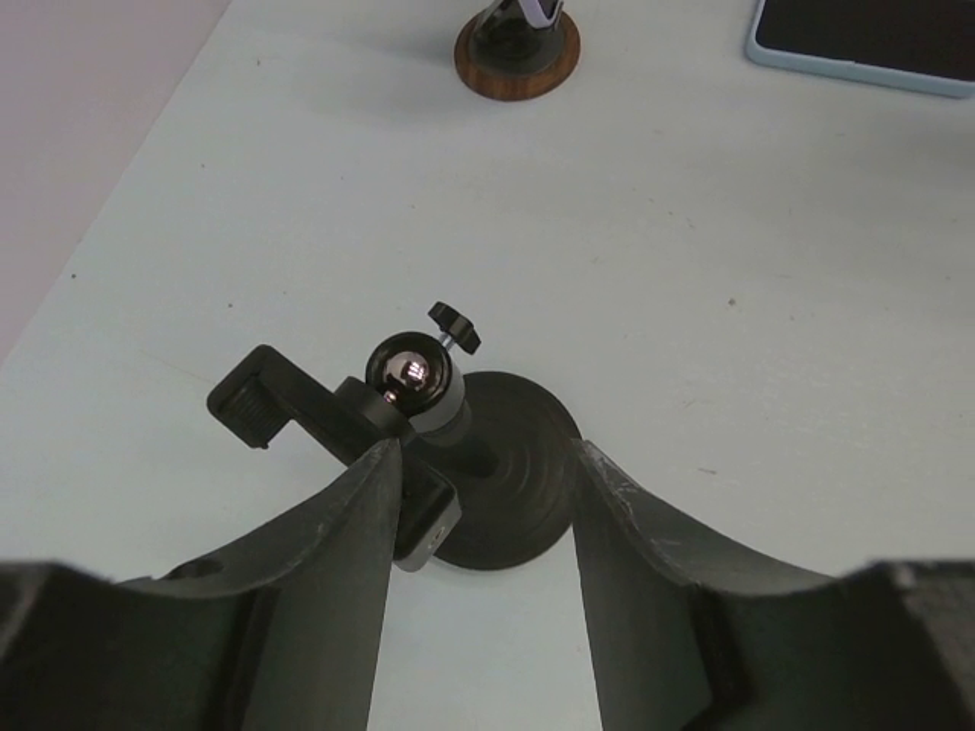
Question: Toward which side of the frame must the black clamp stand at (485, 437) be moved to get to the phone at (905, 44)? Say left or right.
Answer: right

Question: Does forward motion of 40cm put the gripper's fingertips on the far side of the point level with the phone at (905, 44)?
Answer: yes

